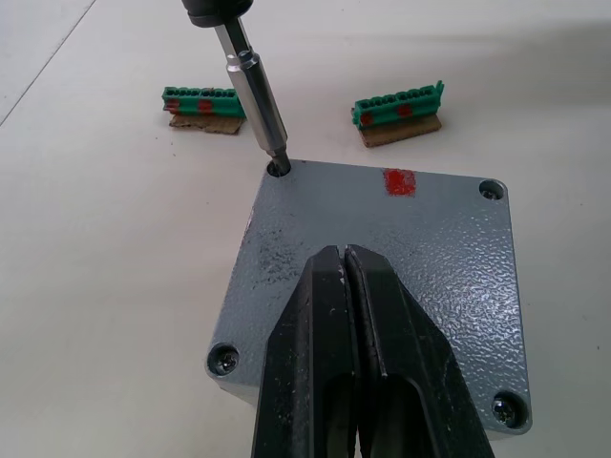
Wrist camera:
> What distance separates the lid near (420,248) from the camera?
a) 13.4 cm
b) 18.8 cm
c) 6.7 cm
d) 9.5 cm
d)
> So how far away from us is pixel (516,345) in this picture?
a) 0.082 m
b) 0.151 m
a)
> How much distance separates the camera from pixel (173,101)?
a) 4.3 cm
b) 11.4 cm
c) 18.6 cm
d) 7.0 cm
c)
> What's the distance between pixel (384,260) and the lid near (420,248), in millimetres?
10 mm
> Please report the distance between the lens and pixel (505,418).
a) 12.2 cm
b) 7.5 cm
b)
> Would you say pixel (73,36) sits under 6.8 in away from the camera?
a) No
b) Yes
a)
